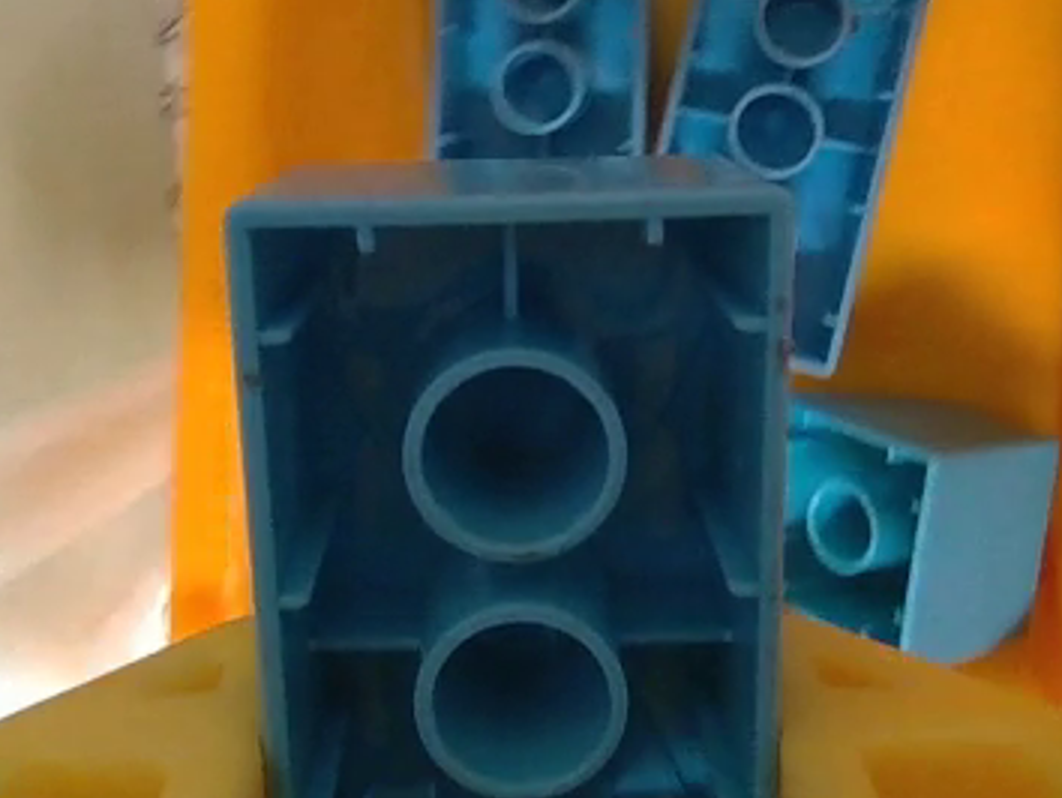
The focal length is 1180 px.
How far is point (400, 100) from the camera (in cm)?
15.9
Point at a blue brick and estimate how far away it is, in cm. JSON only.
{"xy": [511, 562], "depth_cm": 7.1}
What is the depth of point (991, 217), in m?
0.180
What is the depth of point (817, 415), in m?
0.173
